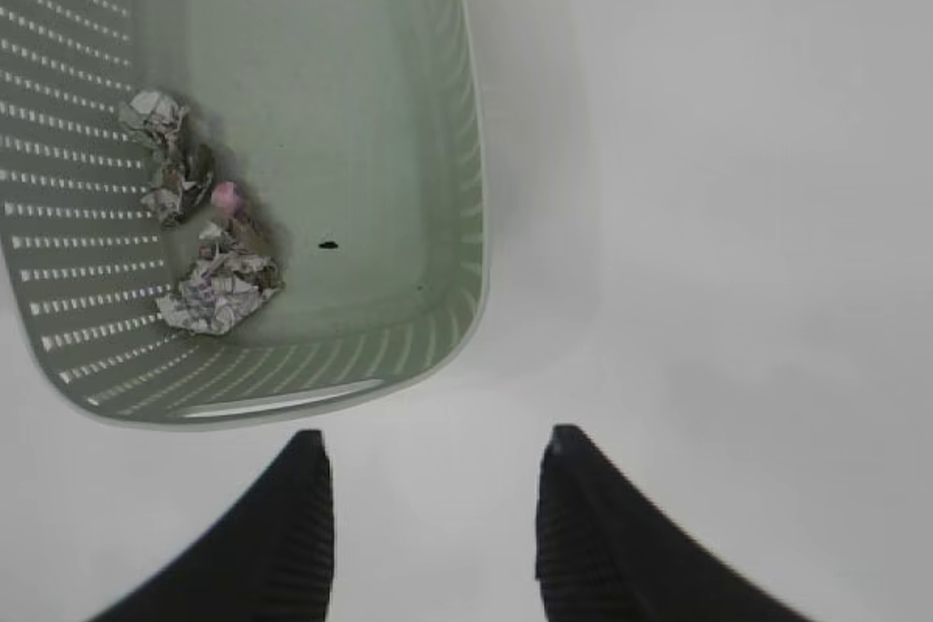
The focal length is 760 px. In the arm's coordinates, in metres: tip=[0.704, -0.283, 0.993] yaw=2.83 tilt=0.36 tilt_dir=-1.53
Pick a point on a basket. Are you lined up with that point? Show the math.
Basket: at (33, 179)
Spot straight below the gripper: (470, 340)
Error right in the picture ≈ -0.152 m
Error up in the picture ≈ 0.050 m
Picture right, in the arm's axes = (cos(yaw), sin(yaw)) = (cos(2.83), sin(2.83)) = (-0.952, 0.307)
Picture up, in the arm's axes = (-sin(yaw), cos(yaw)) = (-0.307, -0.952)
Move = error right · picture right + error up · picture up = -0.152 · (-0.952, 0.307) + 0.050 · (-0.307, -0.952) = (0.129, -0.094) m
Target = tip + move = (0.704, -0.283) + (0.129, -0.094) = (0.833, -0.377) m
Distance to move = √(0.129² + (-0.094)²) = 0.160 m
Lined up (within 0.02 m)? 0.160 ≥ 0.02, so no
